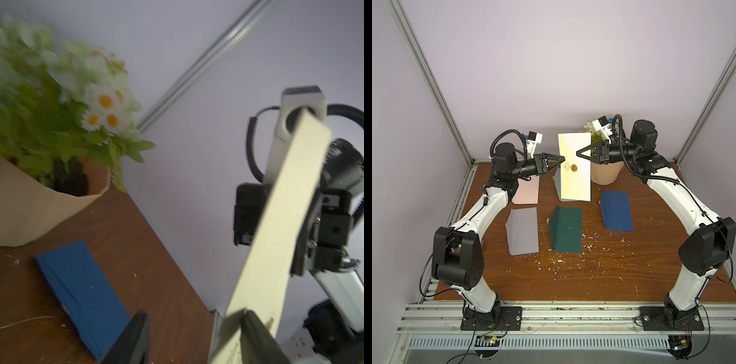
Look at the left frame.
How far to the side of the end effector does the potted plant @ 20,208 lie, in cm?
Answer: Lining my fingers up with the potted plant @ 20,208 takes a sideways move of 23.8 cm left.
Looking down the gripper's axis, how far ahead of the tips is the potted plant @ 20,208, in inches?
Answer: The approach-axis offset between the TCP and the potted plant @ 20,208 is 7.2 in.
